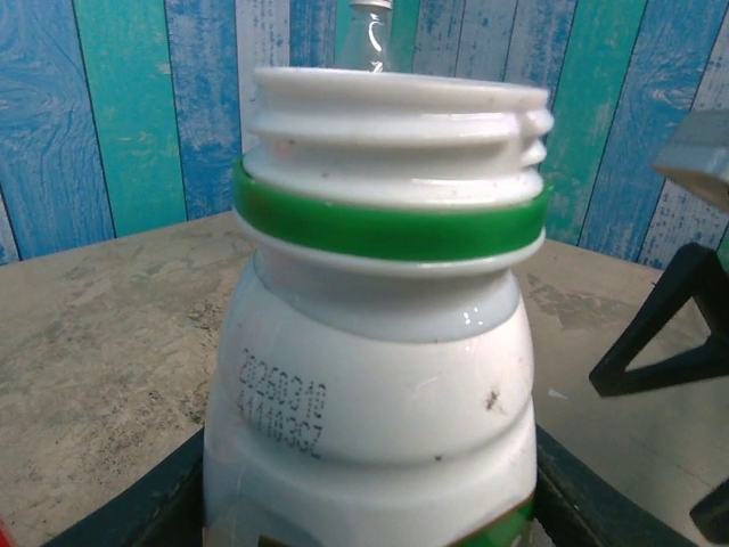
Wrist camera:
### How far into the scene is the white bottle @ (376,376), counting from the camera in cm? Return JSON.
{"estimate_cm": 5.0}

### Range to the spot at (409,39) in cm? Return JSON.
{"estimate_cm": 73.3}

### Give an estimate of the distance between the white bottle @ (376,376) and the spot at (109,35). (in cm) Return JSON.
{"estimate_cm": 55.0}

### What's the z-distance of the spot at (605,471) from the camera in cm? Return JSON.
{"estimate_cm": 25.7}

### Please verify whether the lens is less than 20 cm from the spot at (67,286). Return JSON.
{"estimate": false}

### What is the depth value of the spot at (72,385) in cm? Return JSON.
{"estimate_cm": 28.2}

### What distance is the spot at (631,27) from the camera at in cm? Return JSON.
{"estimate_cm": 54.8}

